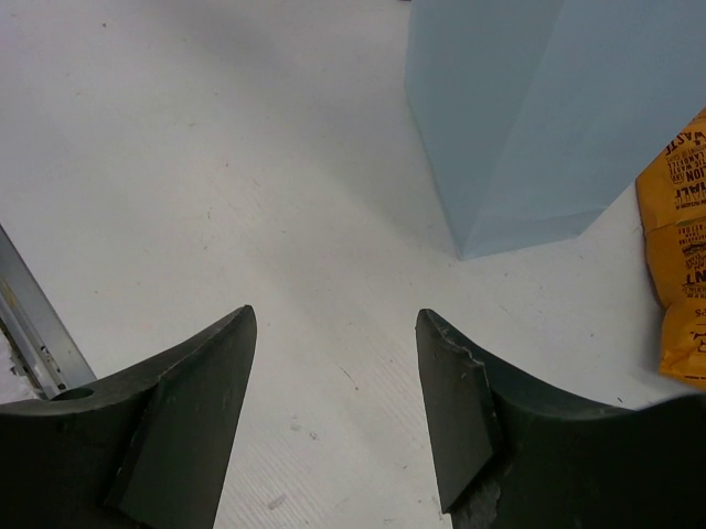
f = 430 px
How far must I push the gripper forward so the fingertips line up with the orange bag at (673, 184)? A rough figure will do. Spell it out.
Twenty-one centimetres.

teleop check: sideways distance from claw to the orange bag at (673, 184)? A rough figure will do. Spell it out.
Right by twenty-eight centimetres.

